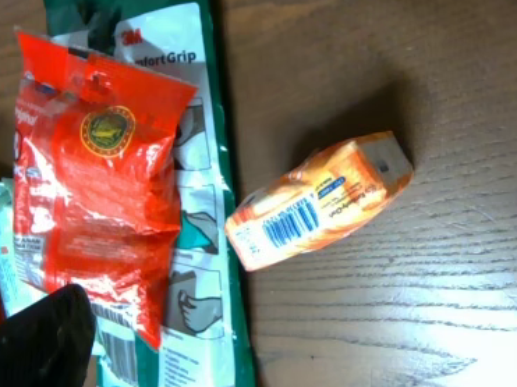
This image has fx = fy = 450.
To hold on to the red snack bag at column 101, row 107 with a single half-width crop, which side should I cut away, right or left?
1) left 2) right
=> 2) right
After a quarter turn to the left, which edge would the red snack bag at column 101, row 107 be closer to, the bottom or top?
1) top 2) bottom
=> 2) bottom
